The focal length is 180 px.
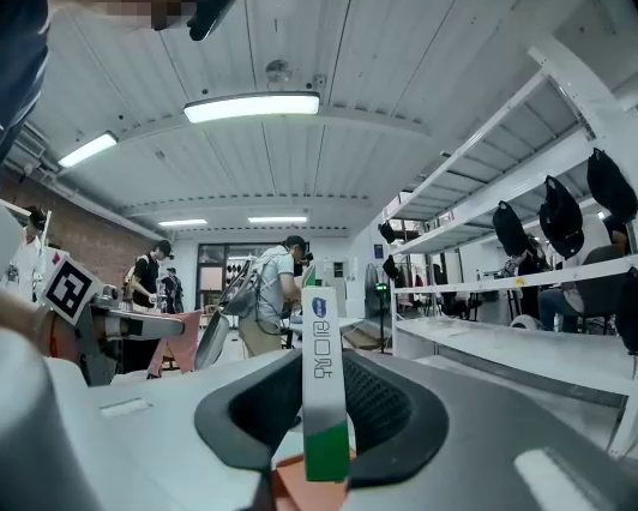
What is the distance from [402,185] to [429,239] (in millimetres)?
1683

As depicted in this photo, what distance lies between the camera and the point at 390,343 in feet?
9.031

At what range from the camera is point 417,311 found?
15.902 feet

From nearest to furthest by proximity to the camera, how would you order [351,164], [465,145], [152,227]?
[465,145]
[351,164]
[152,227]

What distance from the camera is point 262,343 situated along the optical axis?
43.62 inches

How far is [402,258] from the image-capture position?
5.637m

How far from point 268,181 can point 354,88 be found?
6.599ft

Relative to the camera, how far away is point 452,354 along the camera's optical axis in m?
1.622

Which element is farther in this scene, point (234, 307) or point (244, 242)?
point (244, 242)

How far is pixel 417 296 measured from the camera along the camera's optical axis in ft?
17.067

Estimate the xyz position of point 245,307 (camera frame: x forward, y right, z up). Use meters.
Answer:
(1.096, -0.473, -0.334)

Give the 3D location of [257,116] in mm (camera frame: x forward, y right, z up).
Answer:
(1556, -637, 1427)

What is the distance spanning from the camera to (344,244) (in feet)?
16.924

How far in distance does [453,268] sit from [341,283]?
4.295 metres

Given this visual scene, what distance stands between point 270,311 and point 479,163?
1815 millimetres

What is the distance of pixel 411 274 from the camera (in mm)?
5426

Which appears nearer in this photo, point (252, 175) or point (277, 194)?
point (252, 175)
